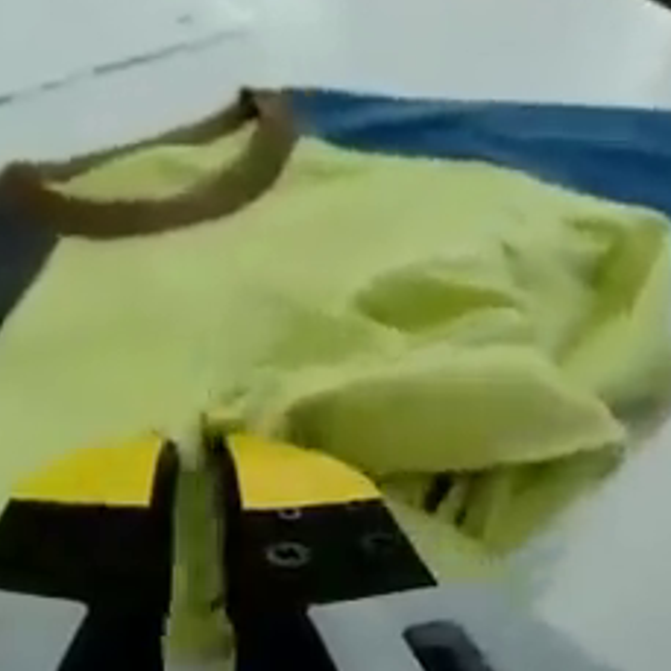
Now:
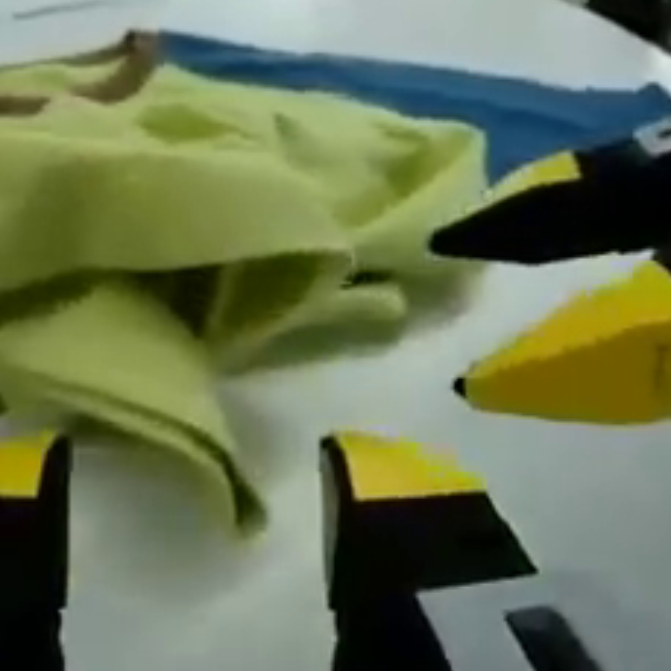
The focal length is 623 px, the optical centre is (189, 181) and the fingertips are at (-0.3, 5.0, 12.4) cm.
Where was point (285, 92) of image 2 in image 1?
[442, 164]
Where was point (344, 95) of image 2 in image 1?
[507, 167]
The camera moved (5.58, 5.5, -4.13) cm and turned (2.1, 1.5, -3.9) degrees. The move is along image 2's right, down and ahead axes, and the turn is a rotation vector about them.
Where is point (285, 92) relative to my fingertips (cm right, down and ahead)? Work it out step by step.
In image 1: (442, 164)
Lens distortion: too large to triangulate
Depth: about 28.5 cm
Right of the camera: about 4.5 cm
Down from the camera: about -4.2 cm
From the fingertips = (right, down, depth) - fingertips = (4.5, -4.2, 28.5) - (-0.3, 5.0, 12.4) = (4.8, -9.2, 16.1) cm
Between the fingers? no
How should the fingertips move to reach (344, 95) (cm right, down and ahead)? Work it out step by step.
In image 1: (507, 167)
Lens distortion: too large to triangulate
Depth: about 30.7 cm
Right of the camera: about 7.8 cm
Down from the camera: about -4.4 cm
From the fingertips = (right, down, depth) - fingertips = (7.8, -4.4, 30.7) - (-0.3, 5.0, 12.4) = (8.1, -9.4, 18.3) cm
Between the fingers? no
